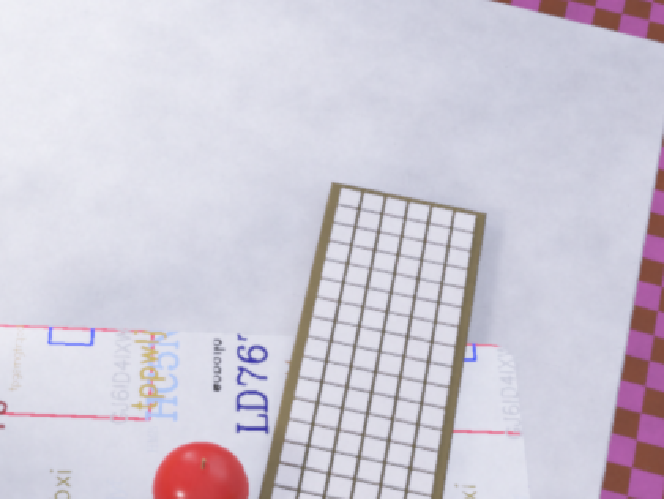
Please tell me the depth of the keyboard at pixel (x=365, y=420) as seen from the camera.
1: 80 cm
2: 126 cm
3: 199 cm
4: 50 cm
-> 2
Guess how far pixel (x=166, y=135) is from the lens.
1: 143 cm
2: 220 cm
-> 1
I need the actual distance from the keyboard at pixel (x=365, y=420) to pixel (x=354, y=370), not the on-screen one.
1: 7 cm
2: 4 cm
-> 2
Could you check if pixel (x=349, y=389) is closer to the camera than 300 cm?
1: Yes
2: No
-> 1
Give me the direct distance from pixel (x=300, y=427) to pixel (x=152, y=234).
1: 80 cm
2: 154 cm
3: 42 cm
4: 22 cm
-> 4
